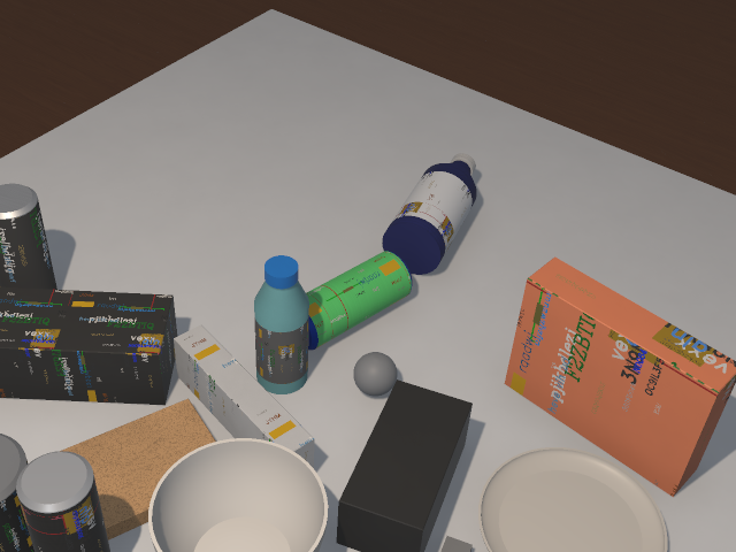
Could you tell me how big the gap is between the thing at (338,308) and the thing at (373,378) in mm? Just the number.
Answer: 43
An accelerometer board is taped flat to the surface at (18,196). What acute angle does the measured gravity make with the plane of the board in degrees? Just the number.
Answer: 90
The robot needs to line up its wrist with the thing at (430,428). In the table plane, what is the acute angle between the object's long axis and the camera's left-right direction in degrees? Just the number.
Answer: 70
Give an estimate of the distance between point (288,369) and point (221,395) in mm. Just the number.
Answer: 72
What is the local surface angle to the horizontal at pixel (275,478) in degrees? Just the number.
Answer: 70
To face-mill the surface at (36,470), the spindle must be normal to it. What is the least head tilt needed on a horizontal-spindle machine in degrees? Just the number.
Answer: 90
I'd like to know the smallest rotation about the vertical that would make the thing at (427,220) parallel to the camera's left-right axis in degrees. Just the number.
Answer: 67
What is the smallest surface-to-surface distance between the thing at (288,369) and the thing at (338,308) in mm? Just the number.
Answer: 10
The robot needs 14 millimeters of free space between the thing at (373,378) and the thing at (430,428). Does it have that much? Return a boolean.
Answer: true
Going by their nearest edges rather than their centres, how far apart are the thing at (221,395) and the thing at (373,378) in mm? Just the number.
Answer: 89
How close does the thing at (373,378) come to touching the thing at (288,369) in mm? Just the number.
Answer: 45
